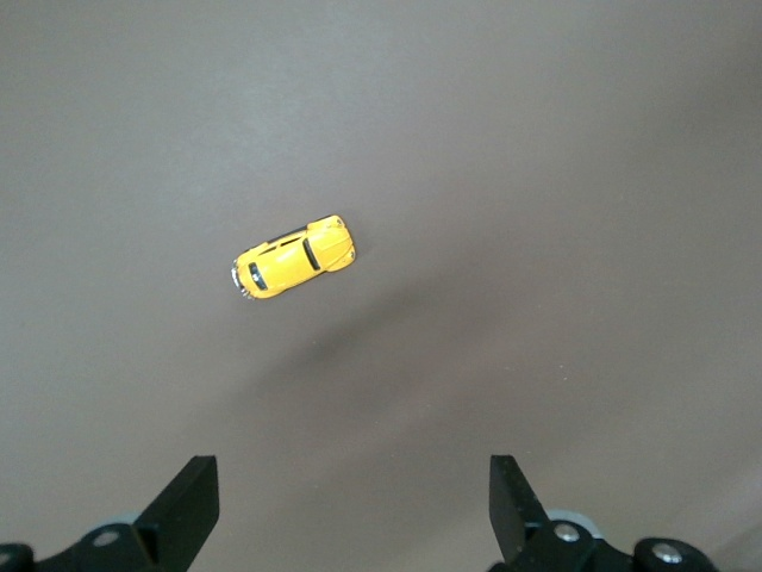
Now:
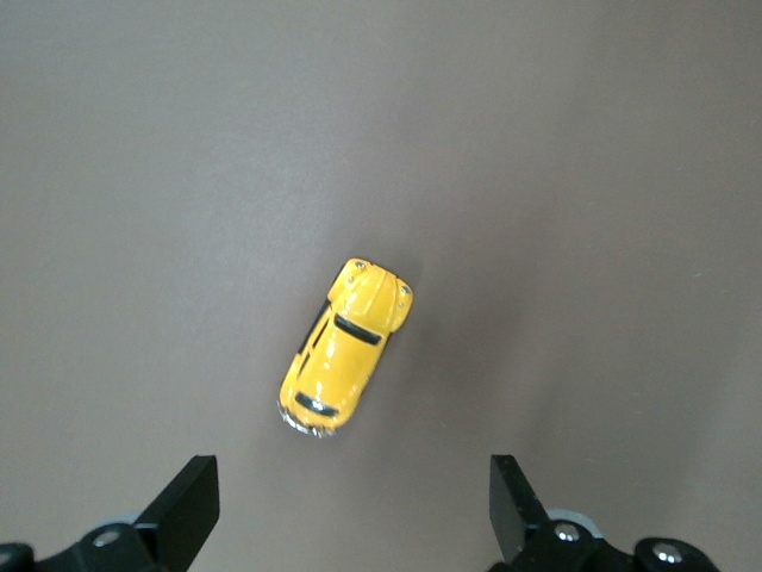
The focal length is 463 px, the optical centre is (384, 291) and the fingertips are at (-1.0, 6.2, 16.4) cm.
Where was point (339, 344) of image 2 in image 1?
[296, 254]
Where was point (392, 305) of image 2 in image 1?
[338, 257]
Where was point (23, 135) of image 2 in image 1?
out of view
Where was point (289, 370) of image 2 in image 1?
[254, 248]
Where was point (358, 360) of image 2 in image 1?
[299, 269]
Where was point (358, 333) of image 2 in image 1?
[311, 257]
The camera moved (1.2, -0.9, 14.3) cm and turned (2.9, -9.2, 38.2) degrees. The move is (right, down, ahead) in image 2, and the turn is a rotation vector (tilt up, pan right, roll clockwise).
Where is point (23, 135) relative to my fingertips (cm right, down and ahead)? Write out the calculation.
In image 1: out of view, so can't triangulate
Depth by eye ≈ 25.8 cm
Right of the camera ≈ -20.4 cm
Down from the camera ≈ -8.8 cm
Offset = (right, down, depth) - fingertips = (-20.4, -8.8, 25.8) - (-1.0, 6.2, 16.4) = (-19.4, -15.0, 9.4) cm
Between the fingers? no
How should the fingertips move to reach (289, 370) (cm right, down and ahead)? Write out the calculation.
In image 1: (254, 248)
Lens distortion: small
Corrected for the turn = (254, 248) rotated by (-2.9, 9.2, -38.2) degrees = (335, 334)
Parallax in x = 335 - 289 = 46 px
Pixels from centre = 335 - 384 = -49 px
Depth = (focal length × move right - pixels from centre × move ahead) / parallax = (463 × 1.2 - (-49) × 14.3) / 46 = (555.6 - (-700.7)) / 46 = 1256.3 / 46 = 27.3 cm
Right of the camera = (x - centre x) × depth / focal length = (289 - 384) × 27.3 / 463 = -5.6 cm
Down from the camera = (y - centre y) × depth / focal length = (370 - 291) × 27.3 / 463 = 4.7 cm
Offset = (right, down, depth) - fingertips = (-5.6, 4.7, 27.3) - (-1.0, 6.2, 16.4) = (-4.6, -1.5, 10.9) cm
Between the fingers? no
